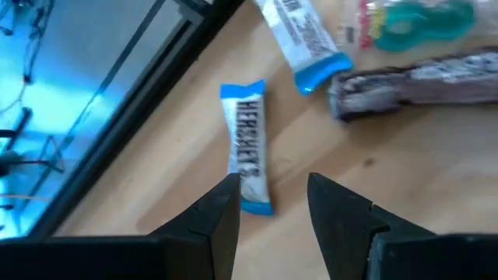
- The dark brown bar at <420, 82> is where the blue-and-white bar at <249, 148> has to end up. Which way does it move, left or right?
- right
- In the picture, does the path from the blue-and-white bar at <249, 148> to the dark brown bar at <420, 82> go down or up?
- up
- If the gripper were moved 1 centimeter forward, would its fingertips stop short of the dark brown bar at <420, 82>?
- yes
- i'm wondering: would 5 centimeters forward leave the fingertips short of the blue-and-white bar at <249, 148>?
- yes
